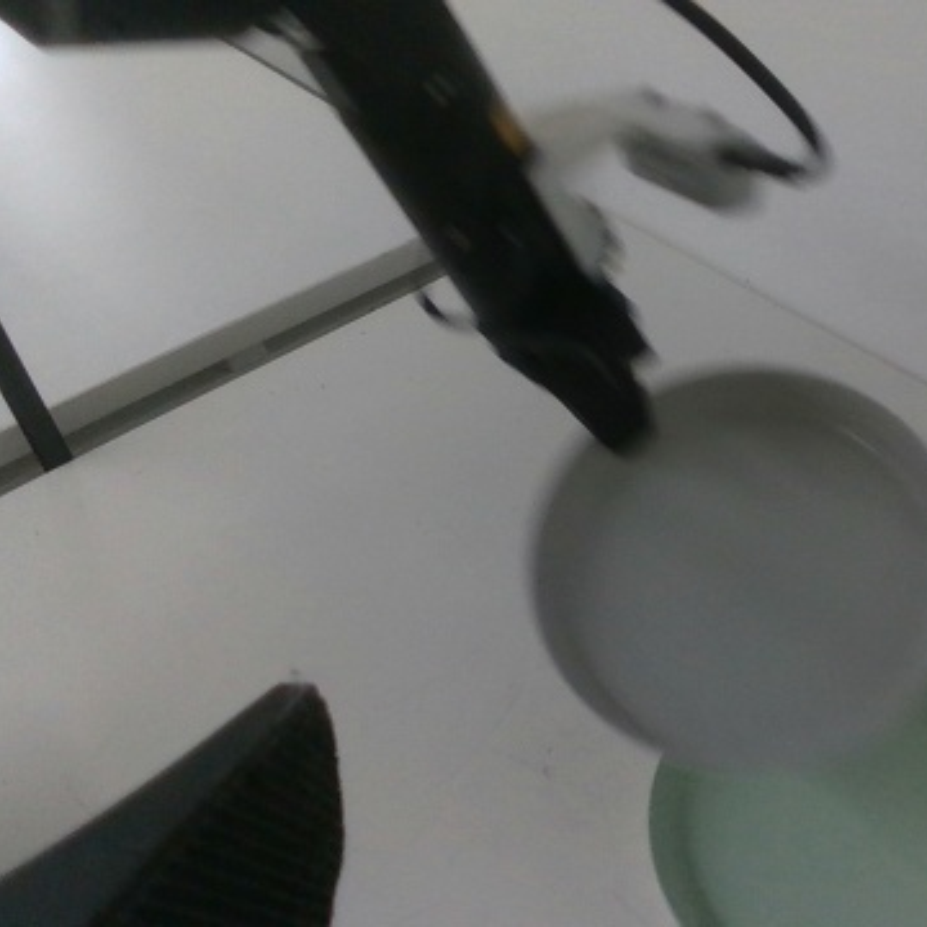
the mint green bowl @ x=894, y=825 from fingertips, gripper axes:
Right 0.105 metres, down 0.257 metres and forward 0.327 metres
the lifted pale grey-blue bowl @ x=753, y=567 distance from fingertips:
0.320 metres
